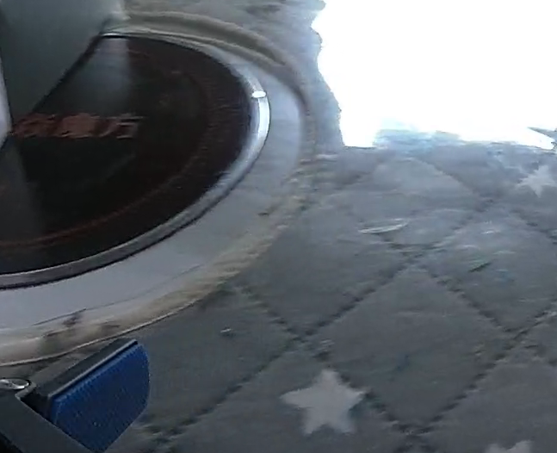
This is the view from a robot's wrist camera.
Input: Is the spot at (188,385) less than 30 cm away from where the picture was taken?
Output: Yes
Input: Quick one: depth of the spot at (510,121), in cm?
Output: 31.5 cm
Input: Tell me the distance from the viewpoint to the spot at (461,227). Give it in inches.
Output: 9.9 in
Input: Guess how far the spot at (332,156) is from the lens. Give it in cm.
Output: 29.1 cm
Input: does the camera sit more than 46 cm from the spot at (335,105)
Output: No
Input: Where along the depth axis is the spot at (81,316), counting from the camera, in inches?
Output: 8.6 in
